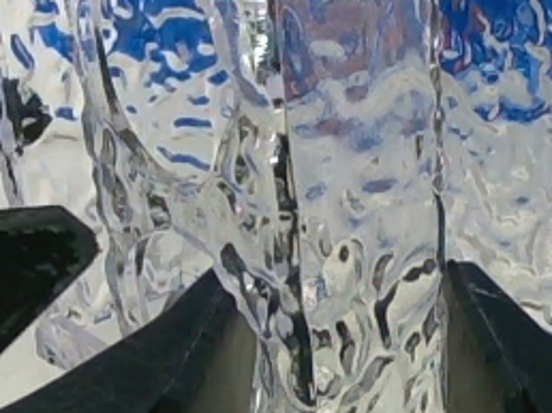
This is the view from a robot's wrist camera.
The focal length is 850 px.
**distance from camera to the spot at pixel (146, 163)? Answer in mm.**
134 mm

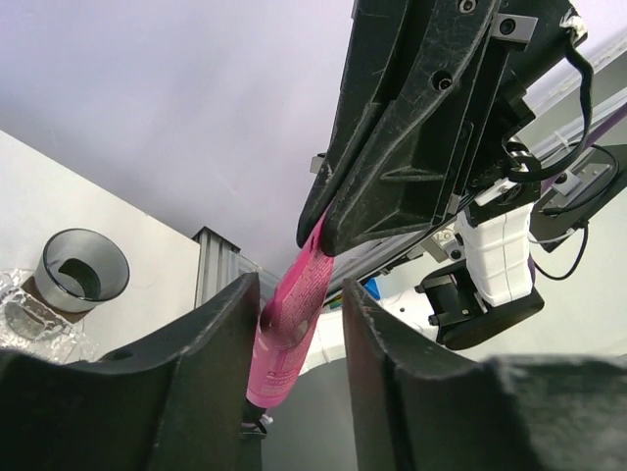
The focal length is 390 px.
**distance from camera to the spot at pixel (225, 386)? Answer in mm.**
96 mm

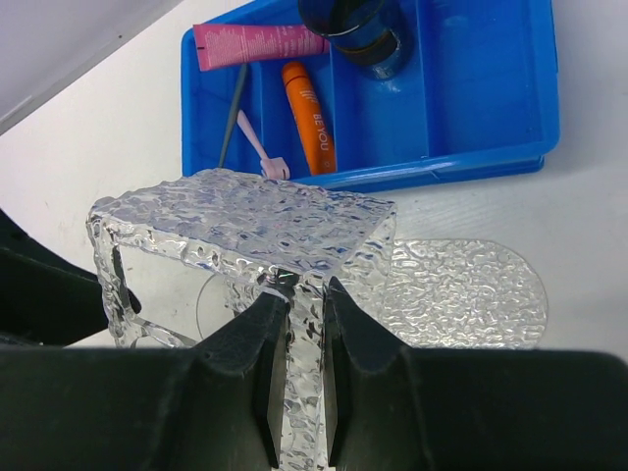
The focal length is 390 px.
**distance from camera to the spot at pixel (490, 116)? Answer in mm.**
350 mm

